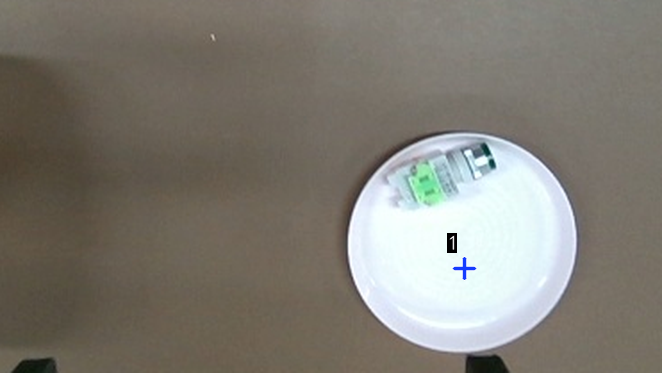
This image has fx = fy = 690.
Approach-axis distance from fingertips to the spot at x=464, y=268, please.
40.5 cm
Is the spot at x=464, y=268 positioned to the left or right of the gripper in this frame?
right
